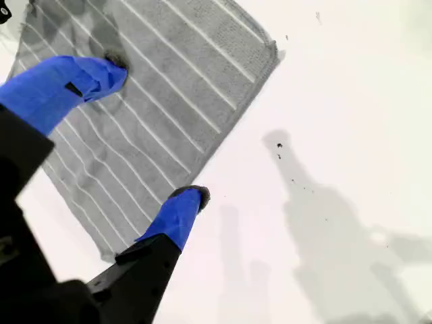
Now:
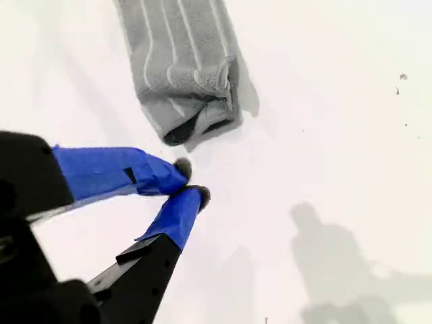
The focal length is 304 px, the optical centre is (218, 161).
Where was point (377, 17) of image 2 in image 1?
[277, 110]
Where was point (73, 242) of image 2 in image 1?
out of view
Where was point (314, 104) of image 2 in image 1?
[247, 184]
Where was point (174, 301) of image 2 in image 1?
out of view
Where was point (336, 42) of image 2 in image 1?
[251, 132]
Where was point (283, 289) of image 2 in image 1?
out of view
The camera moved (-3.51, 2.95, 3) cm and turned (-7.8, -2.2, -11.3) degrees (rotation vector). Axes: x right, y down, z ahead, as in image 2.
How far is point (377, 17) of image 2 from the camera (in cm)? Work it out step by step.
Same point in image 1: (277, 110)
Lens distortion: small
With the camera's turn undone = (277, 110) rotated by (7.8, 2.2, 11.3) degrees = (305, 80)
Shift in x = 305 − 377 = -72 px
Pixels from centre = 305 − 218 = 87 px
Depth = (focal length × move right − pixels from centre × move ahead) ÷ shift = (304 × (-3.51) − 87 × 3) ÷ (-72) = (-1067.04 − 261) ÷ (-72) = -1328.04 ÷ (-72) = 18.4 cm
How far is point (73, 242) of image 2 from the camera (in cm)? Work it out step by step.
Same point in image 1: out of view, so can't triangulate
Depth by eye ≈ 39.3 cm
